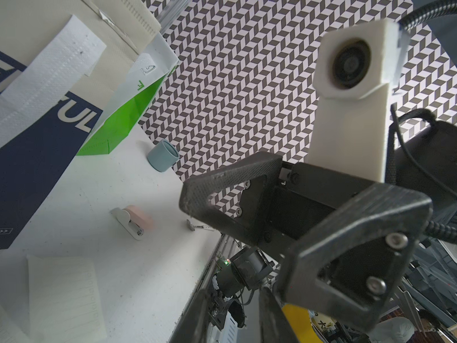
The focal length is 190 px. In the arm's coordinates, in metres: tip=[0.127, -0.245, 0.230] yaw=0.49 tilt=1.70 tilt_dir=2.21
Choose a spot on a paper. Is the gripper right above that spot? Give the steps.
Paper: pixel (66, 316)
Where the gripper would land: (225, 293)
Offset right in the image ≈ -0.032 m
Offset up in the image ≈ 0.094 m (as if seen from straight overhead; perspective puts the point's pixel below the landing spot)
Image right, in the arm's axes = (cos(yaw), sin(yaw)) = (cos(0.49), sin(0.49)) = (0.882, 0.471)
Image up, in the arm's axes = (-sin(yaw), cos(yaw)) = (-0.471, 0.882)
Move = offset right × image right + offset up × image up = -0.032 × (0.882, 0.471) + 0.094 × (-0.471, 0.882) = (-0.072, 0.068) m
Target = tip + move = (0.127, -0.245) + (-0.072, 0.068) = (0.055, -0.177) m
Length of the move = √((-0.072)² + 0.068²) = 0.099 m
Lined up (within 0.02 m)? 0.099 ≥ 0.02, so no
